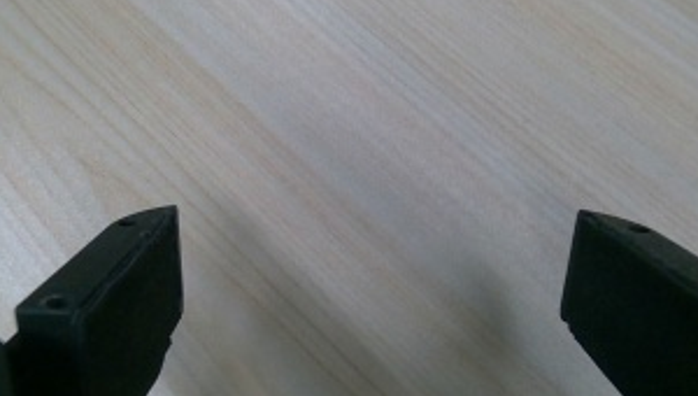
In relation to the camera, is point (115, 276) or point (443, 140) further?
point (443, 140)

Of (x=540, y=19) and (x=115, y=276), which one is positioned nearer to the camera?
(x=115, y=276)

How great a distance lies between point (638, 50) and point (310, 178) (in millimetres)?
94

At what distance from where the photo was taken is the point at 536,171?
0.130m

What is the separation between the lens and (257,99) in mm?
132

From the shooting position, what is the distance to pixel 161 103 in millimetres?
131

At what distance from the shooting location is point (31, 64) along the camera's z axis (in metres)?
0.133

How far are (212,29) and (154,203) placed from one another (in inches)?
1.99

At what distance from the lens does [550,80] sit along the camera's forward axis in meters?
0.136

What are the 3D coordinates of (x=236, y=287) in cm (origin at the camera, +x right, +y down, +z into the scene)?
(-2.7, 2.2, 12.1)

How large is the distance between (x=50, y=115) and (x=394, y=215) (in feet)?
0.309

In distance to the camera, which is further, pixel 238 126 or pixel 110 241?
pixel 238 126

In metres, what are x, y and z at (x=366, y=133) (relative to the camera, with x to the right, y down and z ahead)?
(0.004, -0.016, 0.131)

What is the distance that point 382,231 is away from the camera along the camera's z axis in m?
0.125

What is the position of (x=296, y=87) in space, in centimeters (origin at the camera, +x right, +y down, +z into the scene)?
(-1.4, -2.9, 13.3)

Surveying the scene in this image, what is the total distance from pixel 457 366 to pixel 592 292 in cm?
4.2

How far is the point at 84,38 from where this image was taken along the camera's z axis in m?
0.135

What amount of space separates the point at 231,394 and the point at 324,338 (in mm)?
25

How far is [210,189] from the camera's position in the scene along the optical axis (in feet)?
0.413

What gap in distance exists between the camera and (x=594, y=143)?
0.433 ft

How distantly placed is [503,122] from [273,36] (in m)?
0.065
